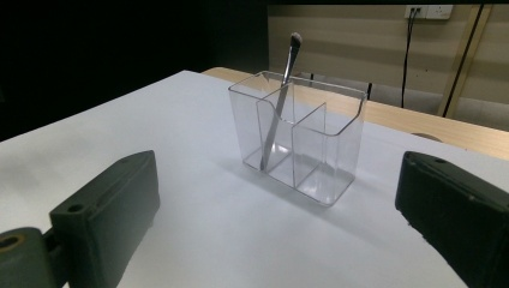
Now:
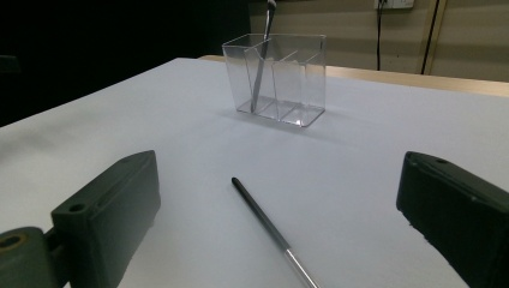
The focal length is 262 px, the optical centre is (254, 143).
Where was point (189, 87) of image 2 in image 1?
[191, 115]
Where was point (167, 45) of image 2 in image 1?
[177, 48]
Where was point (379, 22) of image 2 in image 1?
[410, 32]
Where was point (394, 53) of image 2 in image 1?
[422, 67]
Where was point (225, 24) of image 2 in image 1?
[240, 27]
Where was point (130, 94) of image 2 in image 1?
[125, 117]
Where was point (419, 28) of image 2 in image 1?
[454, 42]
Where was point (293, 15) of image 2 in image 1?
[314, 18]
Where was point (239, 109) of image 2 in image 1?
[246, 162]
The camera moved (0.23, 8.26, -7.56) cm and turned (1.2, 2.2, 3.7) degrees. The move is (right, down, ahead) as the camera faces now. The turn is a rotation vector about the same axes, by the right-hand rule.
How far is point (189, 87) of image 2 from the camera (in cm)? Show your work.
In image 1: (191, 115)
Lens distortion: small
Corrected for the turn = (191, 115) rotated by (-1.2, -2.2, -3.7) degrees = (179, 125)
Disparity in y = 125 − 87 = 38 px
Pixels from centre = 125 − 143 = -18 px
Depth = (focal length × move down − pixels from centre × move ahead) ÷ disparity = (262 × 8.26 − (-18) × (-7.56)) ÷ 38 = (2164.12 − 136.08) ÷ 38 = 2028.04 ÷ 38 = 53.4 cm
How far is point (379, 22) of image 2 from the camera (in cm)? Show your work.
In image 1: (410, 32)
Lens distortion: small
Corrected for the turn = (410, 32) rotated by (-1.2, -2.2, -3.7) degrees = (388, 31)
Disparity in x = 388 − 379 = 9 px, too small to triangulate
Depth ≈ 131.3 cm
